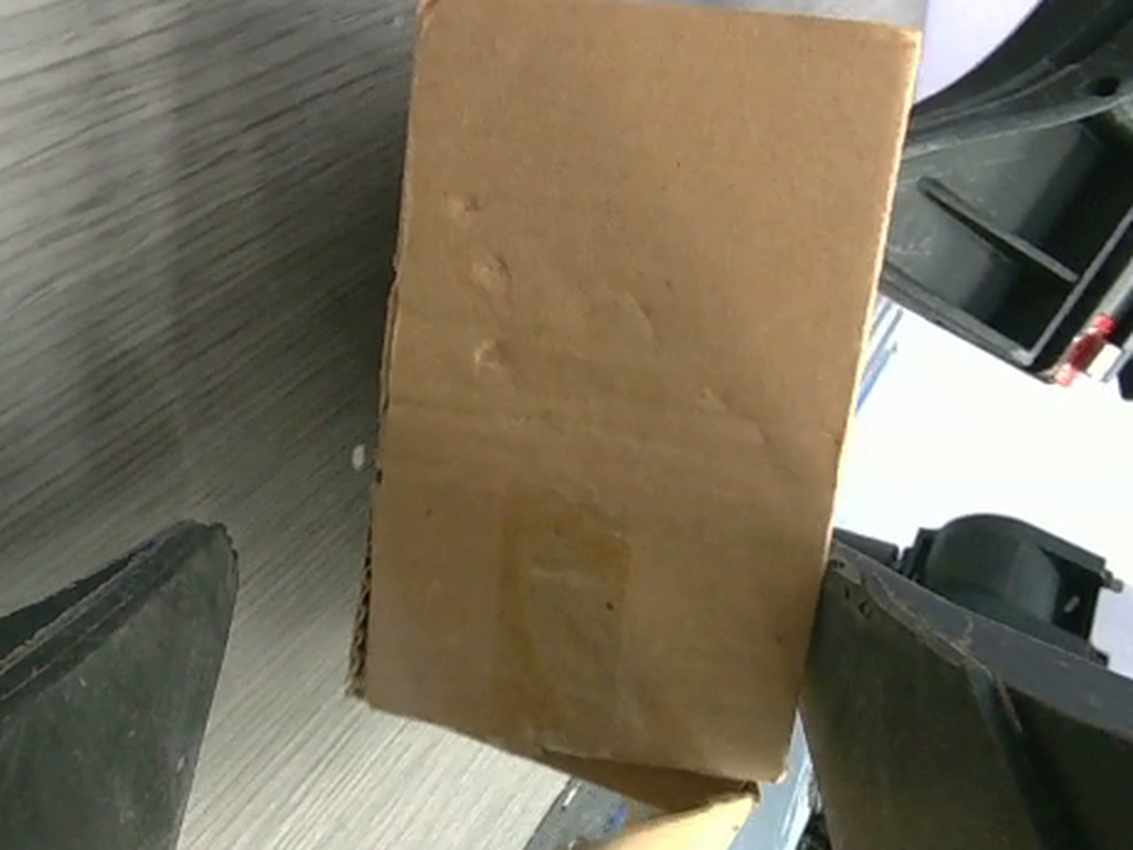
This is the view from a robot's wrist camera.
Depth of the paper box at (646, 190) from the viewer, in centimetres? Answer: 11.8 centimetres
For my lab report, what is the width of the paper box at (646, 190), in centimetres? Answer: 5.9 centimetres
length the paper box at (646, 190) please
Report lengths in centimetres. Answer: 10.0 centimetres
